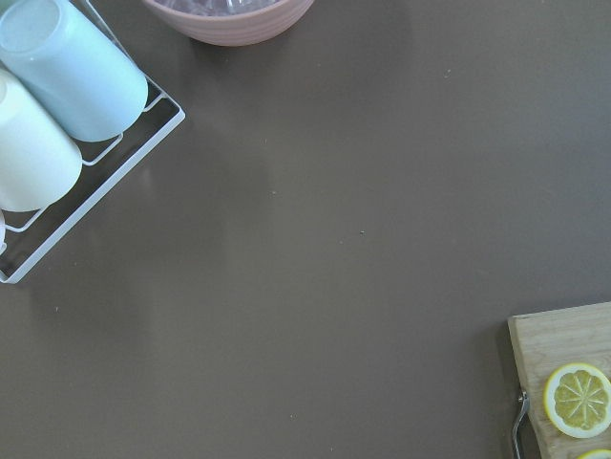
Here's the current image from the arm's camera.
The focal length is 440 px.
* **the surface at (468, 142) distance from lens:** 42.3 cm.
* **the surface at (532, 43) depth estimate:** 44.1 cm.
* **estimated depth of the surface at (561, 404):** 35.7 cm.
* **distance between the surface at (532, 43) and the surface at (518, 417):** 35.3 cm.
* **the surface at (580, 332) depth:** 37.5 cm.
